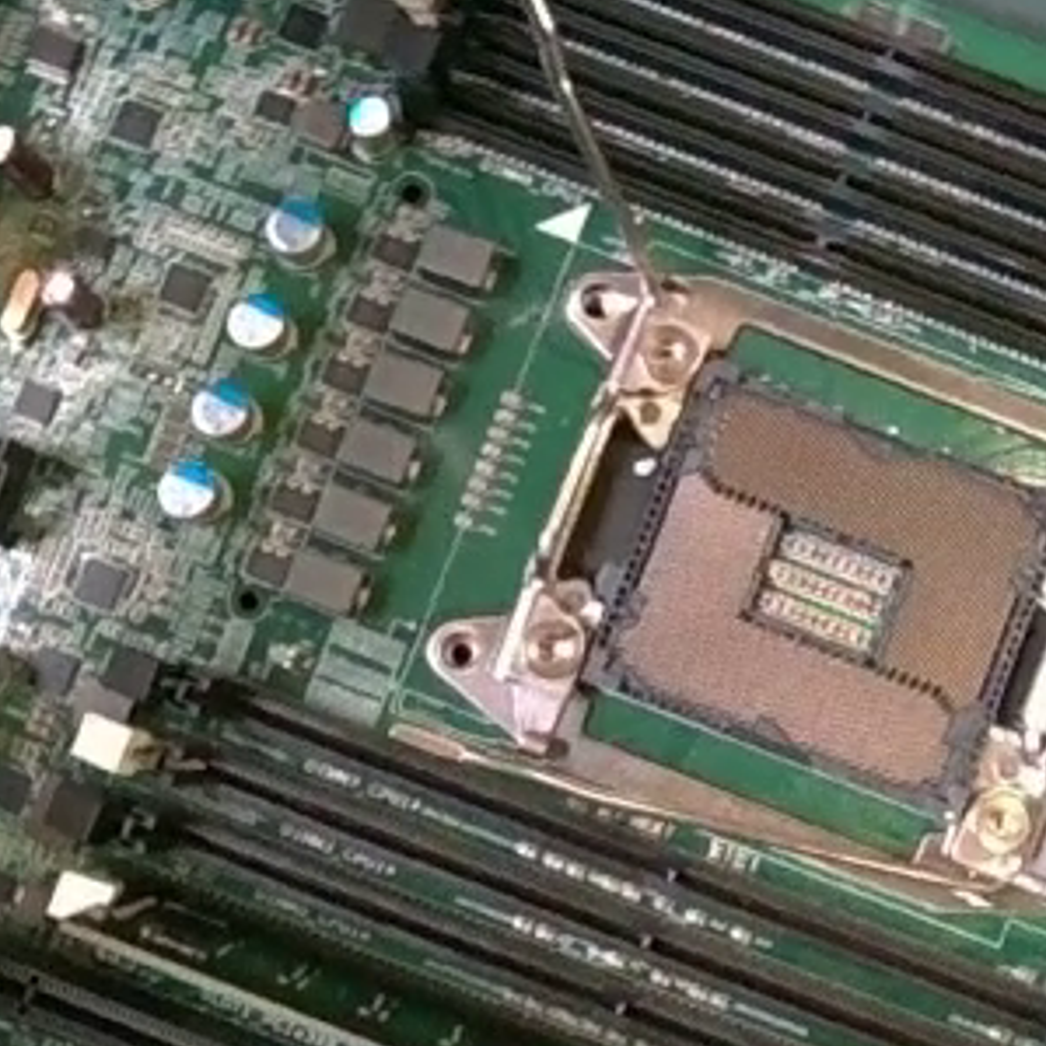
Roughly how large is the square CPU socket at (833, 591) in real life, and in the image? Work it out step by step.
True size ≈ 5.9 cm
Edge pixels: (644, 520), (1018, 660)
Size in pixels = √((1018 − 644)² + (660 − 520)²) = 399 px
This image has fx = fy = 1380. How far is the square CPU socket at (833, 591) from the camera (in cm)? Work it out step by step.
Distance = focal length × true size ÷ size in pixels = 1380 × 5.9 ÷ 399 = 20.4 cm
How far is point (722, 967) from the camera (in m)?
0.201
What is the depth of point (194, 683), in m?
0.191
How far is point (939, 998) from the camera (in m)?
0.202
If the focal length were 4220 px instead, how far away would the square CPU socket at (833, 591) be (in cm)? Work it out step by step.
Distance = focal length × true size ÷ size in pixels = 4220 × 5.9 ÷ 399 = 62.4 cm
